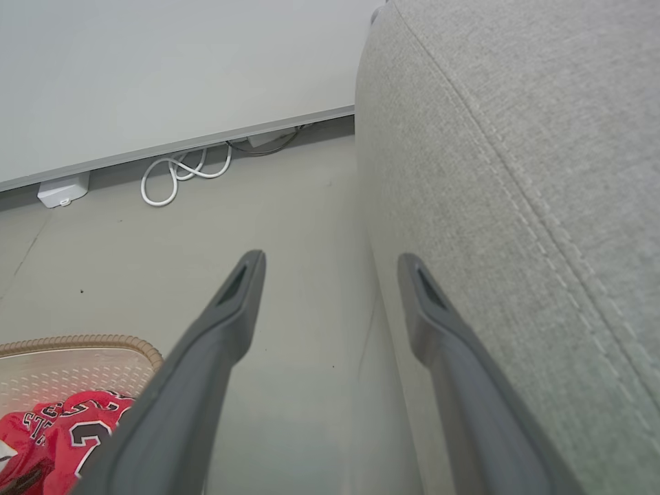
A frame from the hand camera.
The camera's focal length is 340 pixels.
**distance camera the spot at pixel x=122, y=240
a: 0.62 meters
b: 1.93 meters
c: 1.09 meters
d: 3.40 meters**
a

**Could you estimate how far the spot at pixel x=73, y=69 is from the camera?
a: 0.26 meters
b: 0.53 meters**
b

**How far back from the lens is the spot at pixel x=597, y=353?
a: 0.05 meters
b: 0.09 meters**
b

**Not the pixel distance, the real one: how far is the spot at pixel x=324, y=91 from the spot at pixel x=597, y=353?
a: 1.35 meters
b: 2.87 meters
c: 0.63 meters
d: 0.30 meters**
c

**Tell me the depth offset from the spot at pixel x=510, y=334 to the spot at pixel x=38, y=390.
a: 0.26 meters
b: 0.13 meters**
a

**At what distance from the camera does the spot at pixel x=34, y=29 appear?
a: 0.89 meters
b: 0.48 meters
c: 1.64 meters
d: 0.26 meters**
b

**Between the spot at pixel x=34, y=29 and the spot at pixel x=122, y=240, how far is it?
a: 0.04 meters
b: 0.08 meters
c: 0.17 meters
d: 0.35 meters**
d

